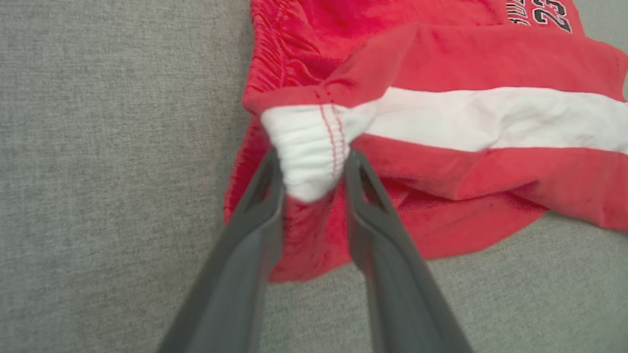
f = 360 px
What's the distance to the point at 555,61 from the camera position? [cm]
21.1 centimetres
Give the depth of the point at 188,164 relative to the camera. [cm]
14.0 centimetres
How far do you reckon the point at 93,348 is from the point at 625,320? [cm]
30.6 centimetres
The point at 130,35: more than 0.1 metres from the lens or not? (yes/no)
yes
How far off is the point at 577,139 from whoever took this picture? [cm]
19.8 centimetres
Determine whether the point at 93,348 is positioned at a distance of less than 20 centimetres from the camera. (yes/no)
yes
